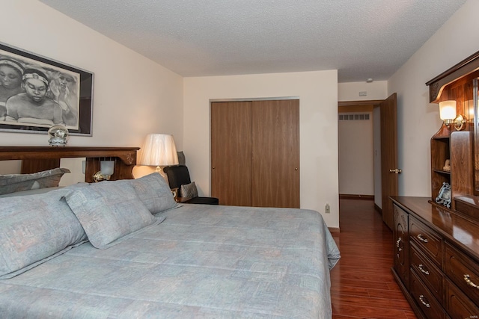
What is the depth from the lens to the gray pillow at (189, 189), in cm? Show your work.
Edges: (180, 193), (197, 188)
Physical span across the line of sight ≈ 25.1 cm
Apparent span = sqrt((197 - 180)^2 + (193 - 188)^2) = 18 px
Focal length ≈ 270 px
Depth = focal length * physical span / apparent span = 270 * 25.1 / 18 = 376.5 cm
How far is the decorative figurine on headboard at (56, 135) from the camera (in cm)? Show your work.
Edges: (58, 125), (58, 146)
Physical span across the line of sight ≈ 17.2 cm
Apparent span = 146 - 125 = 21 px
Depth = focal length * physical span / apparent span = 270 * 17.2 / 21 = 221.1 cm
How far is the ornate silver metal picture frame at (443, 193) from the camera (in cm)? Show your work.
Edges: (444, 181), (445, 207)
Physical span across the line of sight ≈ 21.3 cm
Apparent span = sqrt((445 - 444)^2 + (207 - 181)^2) = 26 px
Depth = focal length * physical span / apparent span = 270 * 21.3 / 26 = 221.2 cm
